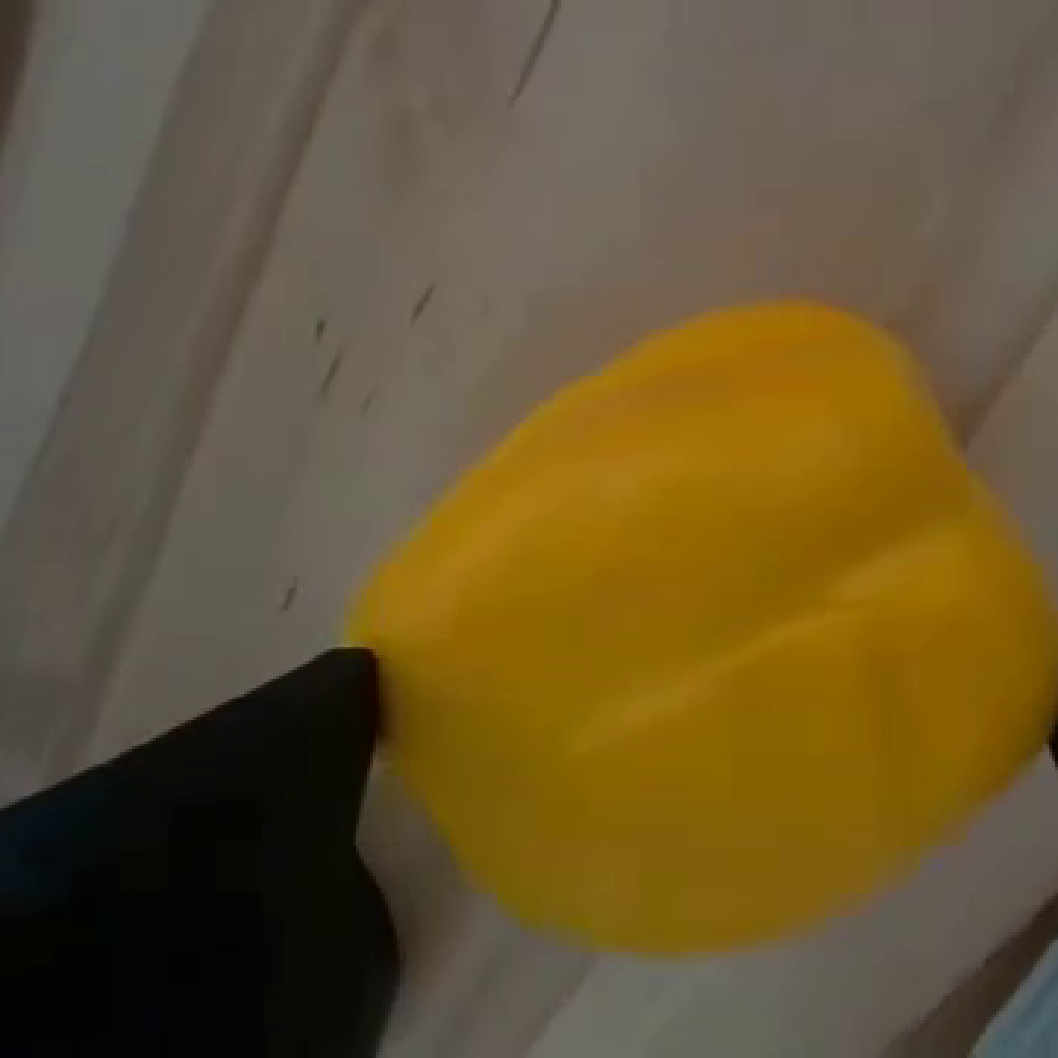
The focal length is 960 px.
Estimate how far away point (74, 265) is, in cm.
16.3
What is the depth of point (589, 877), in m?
0.105
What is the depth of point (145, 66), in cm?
15.0
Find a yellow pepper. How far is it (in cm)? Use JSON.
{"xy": [697, 615], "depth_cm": 9.6}
